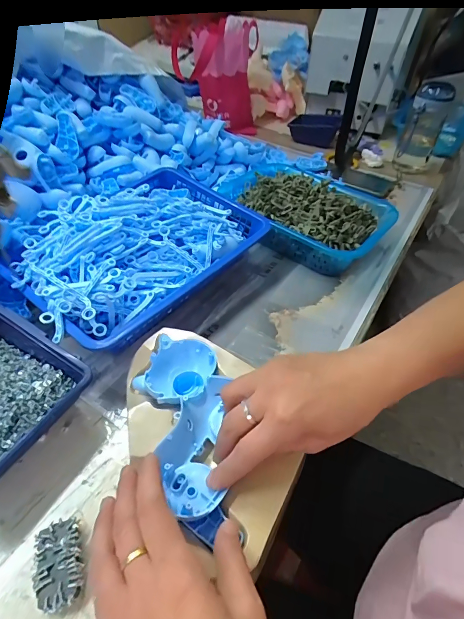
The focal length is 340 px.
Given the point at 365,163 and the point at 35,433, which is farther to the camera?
the point at 365,163

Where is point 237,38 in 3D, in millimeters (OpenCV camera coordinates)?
(13, -649, 818)

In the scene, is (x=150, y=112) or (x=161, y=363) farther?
(x=150, y=112)

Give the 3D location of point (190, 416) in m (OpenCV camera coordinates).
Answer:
(-0.037, 0.095, 0.305)

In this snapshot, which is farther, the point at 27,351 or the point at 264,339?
the point at 264,339

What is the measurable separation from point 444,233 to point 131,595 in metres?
1.242

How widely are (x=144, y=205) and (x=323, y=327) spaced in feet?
0.905

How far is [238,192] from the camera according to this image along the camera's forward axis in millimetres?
592

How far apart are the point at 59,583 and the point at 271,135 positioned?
99.8 cm

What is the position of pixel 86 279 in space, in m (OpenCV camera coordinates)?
(-0.161, -0.033, 0.377)

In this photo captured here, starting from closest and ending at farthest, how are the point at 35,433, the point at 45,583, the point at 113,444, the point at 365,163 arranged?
the point at 45,583 → the point at 35,433 → the point at 113,444 → the point at 365,163

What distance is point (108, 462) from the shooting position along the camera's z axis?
1.028ft

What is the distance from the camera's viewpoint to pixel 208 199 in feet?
1.710

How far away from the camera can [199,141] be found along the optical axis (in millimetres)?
632

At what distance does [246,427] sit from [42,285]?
26.8 centimetres

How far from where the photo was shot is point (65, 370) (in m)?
0.331

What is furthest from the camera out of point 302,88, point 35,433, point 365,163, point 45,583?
point 302,88

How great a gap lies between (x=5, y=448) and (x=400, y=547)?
0.368m

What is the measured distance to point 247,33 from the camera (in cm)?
84.4

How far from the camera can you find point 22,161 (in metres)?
0.484

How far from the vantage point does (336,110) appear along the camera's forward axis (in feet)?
3.286

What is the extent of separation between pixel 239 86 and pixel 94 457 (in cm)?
92.7

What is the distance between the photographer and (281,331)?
0.430 metres
